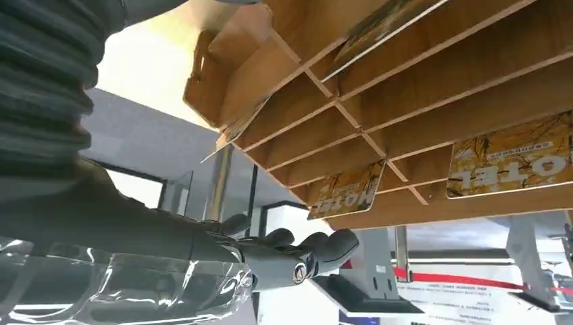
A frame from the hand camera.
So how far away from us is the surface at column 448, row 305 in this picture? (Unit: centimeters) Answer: About 699.2 cm from the camera.
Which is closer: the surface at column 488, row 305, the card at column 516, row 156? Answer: The card at column 516, row 156, I think.
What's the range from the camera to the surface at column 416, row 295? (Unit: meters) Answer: Estimated at 7.582 m.
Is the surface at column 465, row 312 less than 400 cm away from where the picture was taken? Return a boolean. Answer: False
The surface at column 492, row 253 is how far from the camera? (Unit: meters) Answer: It's about 6.671 m away.
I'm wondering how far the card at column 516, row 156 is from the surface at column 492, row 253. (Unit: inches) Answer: About 325.7 in, straight-line.
